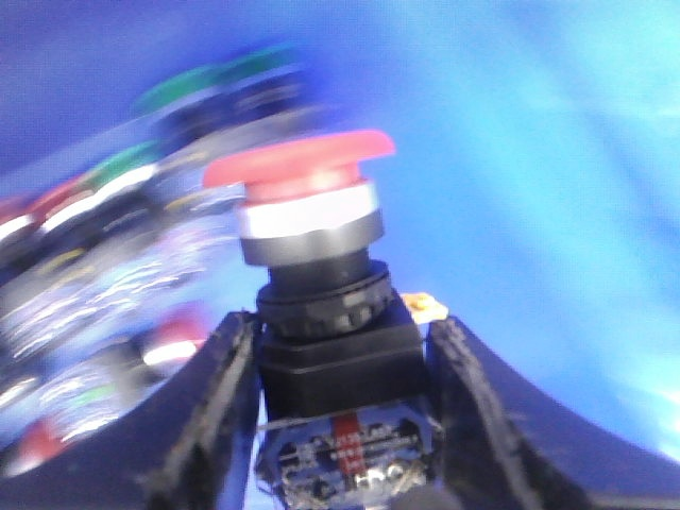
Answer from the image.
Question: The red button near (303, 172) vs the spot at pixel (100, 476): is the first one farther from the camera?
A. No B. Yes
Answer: B

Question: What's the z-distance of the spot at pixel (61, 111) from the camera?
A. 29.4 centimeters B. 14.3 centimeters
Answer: A

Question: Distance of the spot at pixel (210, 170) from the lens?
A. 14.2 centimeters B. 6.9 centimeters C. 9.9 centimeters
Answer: C

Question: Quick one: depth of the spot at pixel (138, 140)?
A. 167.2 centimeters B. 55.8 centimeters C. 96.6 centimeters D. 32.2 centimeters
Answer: D

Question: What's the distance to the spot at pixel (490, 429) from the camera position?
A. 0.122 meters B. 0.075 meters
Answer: B

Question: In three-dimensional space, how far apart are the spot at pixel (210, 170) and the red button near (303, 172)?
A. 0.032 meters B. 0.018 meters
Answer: B

